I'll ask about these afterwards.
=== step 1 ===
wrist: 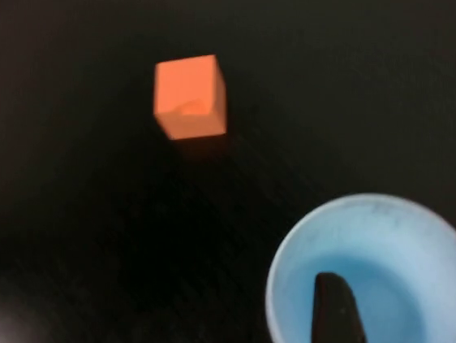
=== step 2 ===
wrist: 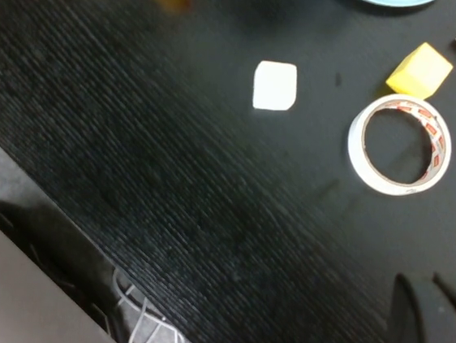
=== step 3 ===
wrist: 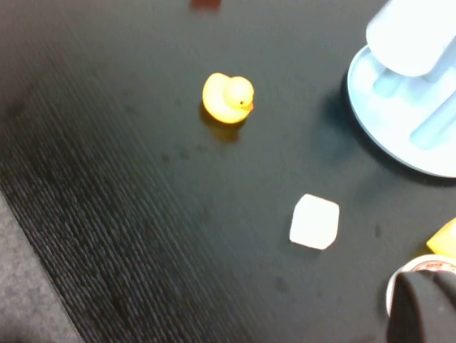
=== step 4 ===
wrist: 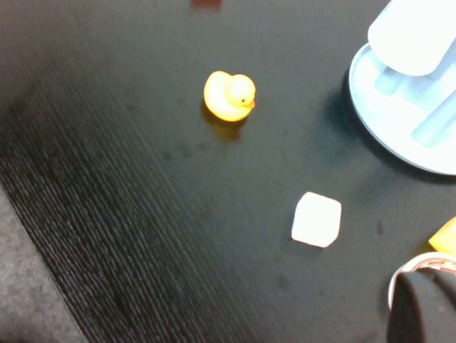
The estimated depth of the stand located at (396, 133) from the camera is 50.9 centimeters.
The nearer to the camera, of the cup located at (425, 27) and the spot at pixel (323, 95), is the cup located at (425, 27).
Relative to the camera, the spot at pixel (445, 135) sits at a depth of 52.4 centimeters.
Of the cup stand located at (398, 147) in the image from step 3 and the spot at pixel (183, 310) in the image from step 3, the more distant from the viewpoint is the cup stand located at (398, 147) in the image from step 3.
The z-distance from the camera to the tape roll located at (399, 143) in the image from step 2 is 46.8 centimeters.
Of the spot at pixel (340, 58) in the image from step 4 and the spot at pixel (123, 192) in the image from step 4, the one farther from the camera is the spot at pixel (340, 58) in the image from step 4.
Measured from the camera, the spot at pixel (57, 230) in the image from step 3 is 38.5 centimeters away.
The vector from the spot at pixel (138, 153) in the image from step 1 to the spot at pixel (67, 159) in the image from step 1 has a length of 4.9 centimeters.
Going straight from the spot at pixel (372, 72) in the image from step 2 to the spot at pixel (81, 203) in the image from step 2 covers 29.6 centimeters.
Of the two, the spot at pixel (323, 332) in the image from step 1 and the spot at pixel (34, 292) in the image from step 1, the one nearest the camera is the spot at pixel (323, 332) in the image from step 1.
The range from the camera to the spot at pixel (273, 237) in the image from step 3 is 42.5 centimeters.
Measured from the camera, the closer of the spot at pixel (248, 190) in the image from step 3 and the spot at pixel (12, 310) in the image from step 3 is the spot at pixel (248, 190) in the image from step 3.
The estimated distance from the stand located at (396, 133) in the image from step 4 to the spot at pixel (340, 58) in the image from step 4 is 10.7 centimeters.
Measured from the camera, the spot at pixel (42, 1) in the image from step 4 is 48.8 centimeters away.
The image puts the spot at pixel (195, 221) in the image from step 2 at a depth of 42.3 centimeters.
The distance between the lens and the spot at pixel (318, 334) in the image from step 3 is 39.4 centimeters.
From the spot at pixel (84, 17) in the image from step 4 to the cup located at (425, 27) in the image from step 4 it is 32.0 centimeters.
